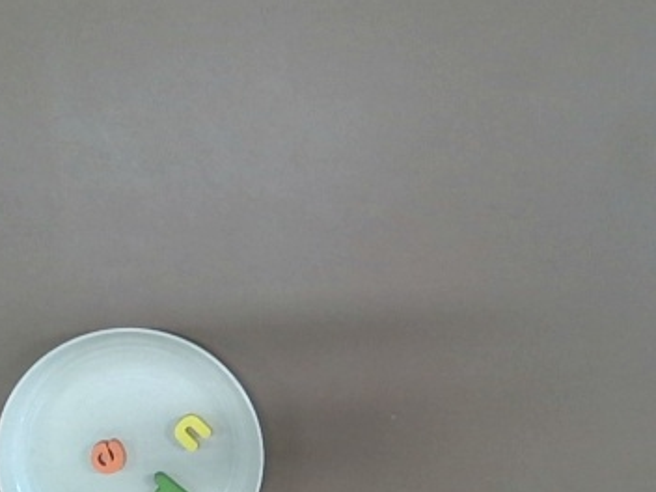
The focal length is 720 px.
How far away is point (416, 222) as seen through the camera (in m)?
0.56

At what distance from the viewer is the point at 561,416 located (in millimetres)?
581

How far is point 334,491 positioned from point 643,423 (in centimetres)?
25.3

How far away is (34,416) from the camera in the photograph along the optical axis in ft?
1.68

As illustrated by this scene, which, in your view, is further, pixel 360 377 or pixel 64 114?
pixel 360 377

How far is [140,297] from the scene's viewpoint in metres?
0.53

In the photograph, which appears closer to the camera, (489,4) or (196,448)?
(196,448)

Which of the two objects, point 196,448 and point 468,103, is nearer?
point 196,448

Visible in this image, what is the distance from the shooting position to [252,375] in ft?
1.78

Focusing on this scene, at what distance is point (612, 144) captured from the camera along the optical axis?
580mm

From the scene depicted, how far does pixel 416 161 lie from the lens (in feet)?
1.83

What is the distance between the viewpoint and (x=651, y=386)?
59.1 cm

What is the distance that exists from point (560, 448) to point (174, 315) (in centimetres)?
32.2

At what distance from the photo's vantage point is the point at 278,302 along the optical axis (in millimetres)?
545

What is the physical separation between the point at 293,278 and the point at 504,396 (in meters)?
0.19

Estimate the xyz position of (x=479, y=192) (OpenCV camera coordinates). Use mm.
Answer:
(113, -39, 566)

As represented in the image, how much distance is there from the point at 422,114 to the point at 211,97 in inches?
6.14

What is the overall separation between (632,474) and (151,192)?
0.44 metres

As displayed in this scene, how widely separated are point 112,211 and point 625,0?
409 mm

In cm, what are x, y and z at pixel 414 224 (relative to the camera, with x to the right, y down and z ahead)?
(6.4, -1.5, 55.9)

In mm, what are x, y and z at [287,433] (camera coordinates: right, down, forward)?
(-31, 145, 549)
